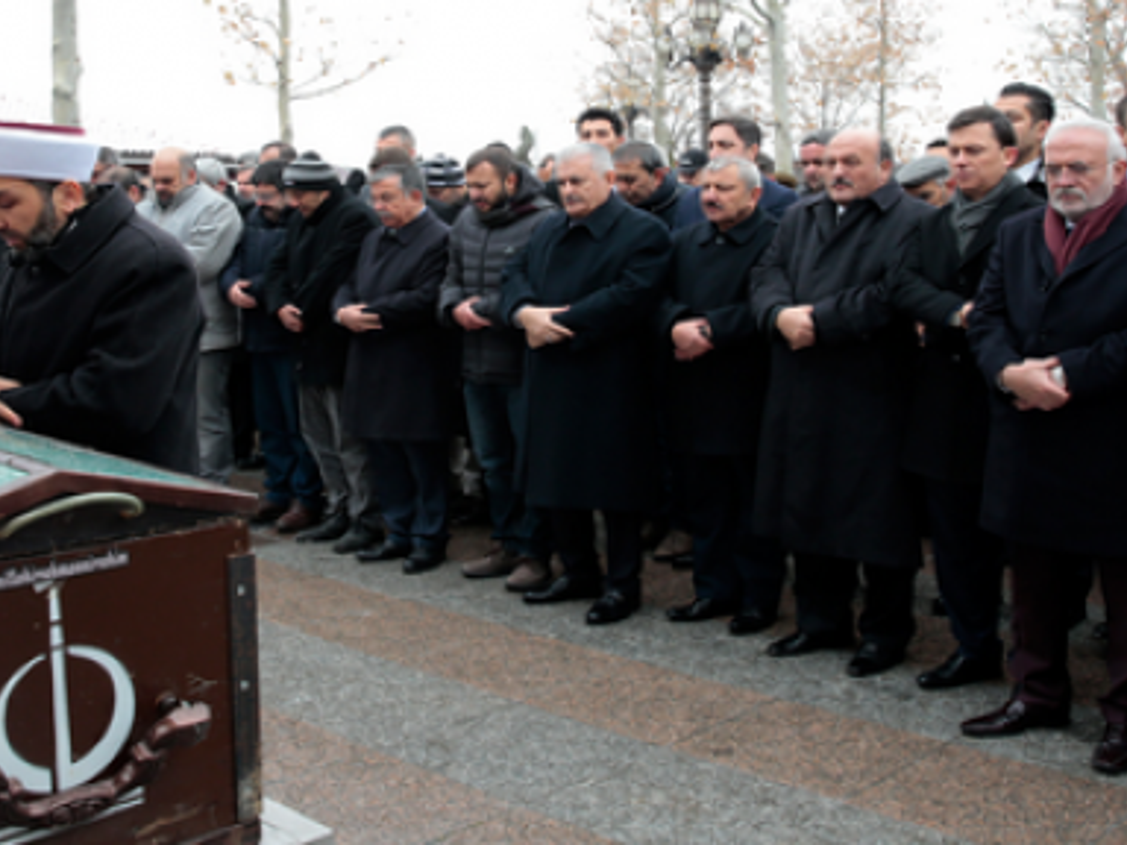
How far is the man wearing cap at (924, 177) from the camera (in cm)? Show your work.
Edge pixels: (895, 177), (950, 177)
True size ≈ 26.7 cm
Size in pixels = 950 − 895 = 55 px
Focal length ≈ 1340 px
Depth = focal length × true size ÷ size in pixels = 1340 × 26.7 ÷ 55 = 650.5 cm
